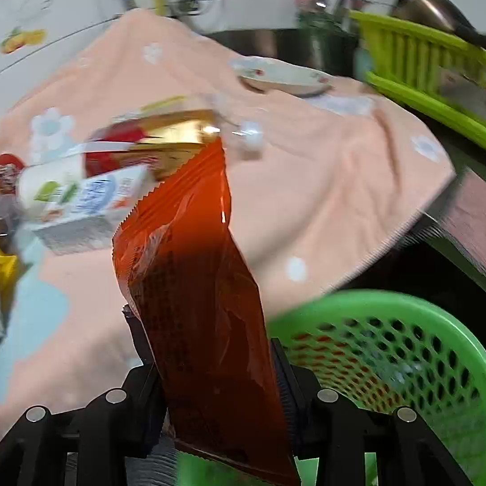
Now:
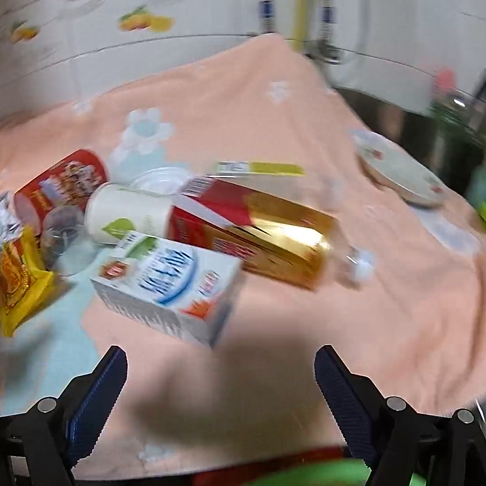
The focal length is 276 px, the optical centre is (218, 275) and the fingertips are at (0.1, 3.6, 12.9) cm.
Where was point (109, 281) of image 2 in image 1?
[50, 222]
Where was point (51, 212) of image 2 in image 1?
out of view
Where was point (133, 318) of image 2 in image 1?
[78, 250]
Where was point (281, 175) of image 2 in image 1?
[165, 104]
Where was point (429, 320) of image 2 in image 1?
[337, 160]
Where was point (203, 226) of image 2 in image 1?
[110, 156]
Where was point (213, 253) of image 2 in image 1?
[124, 169]
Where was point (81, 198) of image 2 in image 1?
[10, 191]
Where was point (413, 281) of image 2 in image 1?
[310, 138]
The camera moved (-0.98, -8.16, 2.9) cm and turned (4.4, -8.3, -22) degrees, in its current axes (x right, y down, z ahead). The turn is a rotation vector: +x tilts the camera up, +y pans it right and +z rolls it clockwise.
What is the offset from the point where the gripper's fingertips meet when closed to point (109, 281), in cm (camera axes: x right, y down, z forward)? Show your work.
Same point in image 1: (50, 222)
Lens distortion: too large to triangulate
Estimated depth ≈ 20.3 cm
Right of the camera ≈ -8.5 cm
Down from the camera ≈ 0.4 cm
Offset = (right, down, depth) − fingertips = (-8.5, 0.4, 20.3) − (0.1, 3.6, 12.9) = (-8.6, -3.2, 7.4) cm
Between the fingers? no
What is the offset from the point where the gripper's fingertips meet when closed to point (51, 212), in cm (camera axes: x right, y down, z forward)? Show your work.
Same point in image 1: out of view, so can't triangulate
Estimated depth ≈ 23.5 cm
Right of the camera ≈ -16.9 cm
Down from the camera ≈ -6.4 cm
Offset = (right, down, depth) − fingertips = (-16.9, -6.4, 23.5) − (0.1, 3.6, 12.9) = (-17.0, -10.0, 10.6) cm
Between the fingers? no
